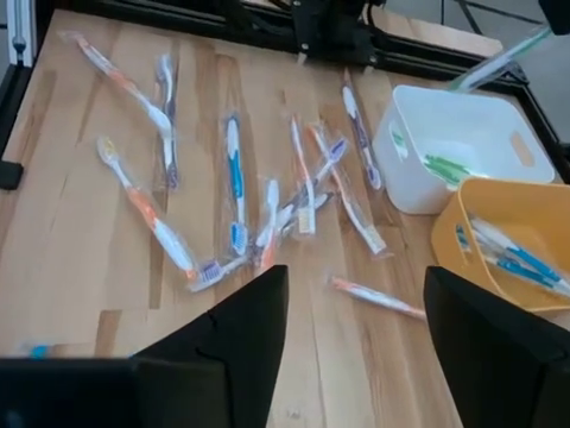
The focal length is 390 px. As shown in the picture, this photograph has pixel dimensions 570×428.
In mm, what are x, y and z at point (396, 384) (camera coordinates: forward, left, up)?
(341, -101, -155)

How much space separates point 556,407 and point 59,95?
1.585 ft

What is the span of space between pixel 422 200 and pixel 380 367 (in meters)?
0.190

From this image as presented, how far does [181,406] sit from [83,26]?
551 mm

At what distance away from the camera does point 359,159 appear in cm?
47.8

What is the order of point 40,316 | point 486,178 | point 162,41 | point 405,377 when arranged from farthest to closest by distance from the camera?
point 162,41 > point 486,178 > point 405,377 > point 40,316

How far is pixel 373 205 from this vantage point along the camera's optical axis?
445 millimetres

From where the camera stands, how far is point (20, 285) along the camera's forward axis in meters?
0.317

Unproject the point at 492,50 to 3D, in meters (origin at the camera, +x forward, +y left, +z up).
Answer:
(0.719, -0.407, 0.321)

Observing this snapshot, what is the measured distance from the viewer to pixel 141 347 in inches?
12.27

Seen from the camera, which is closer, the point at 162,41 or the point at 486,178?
the point at 486,178

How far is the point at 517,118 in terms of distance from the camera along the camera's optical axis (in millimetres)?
494

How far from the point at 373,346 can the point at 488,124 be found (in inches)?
14.24

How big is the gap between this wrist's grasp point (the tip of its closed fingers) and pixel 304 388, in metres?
0.249

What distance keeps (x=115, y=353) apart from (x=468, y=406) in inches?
11.42

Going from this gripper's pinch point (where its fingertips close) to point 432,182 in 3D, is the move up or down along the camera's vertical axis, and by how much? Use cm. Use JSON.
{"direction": "up", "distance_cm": 5.3}

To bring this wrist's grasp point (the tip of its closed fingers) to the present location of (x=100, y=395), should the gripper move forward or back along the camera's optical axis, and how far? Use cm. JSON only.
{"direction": "back", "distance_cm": 7.0}

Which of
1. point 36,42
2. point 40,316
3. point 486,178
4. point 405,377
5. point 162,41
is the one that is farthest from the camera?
point 162,41

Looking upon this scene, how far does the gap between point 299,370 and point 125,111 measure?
32.2cm

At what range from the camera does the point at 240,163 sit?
0.429 meters

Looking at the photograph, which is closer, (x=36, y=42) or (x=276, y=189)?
(x=276, y=189)

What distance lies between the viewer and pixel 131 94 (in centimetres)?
44.2

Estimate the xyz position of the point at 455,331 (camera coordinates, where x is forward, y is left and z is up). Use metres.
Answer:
(0.083, -0.038, -0.026)

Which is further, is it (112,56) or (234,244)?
(112,56)

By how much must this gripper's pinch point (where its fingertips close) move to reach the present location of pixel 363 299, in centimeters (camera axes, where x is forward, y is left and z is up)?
(26.7, -5.8, -6.5)

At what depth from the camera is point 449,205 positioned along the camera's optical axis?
39.4cm

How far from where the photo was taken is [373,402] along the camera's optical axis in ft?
1.076
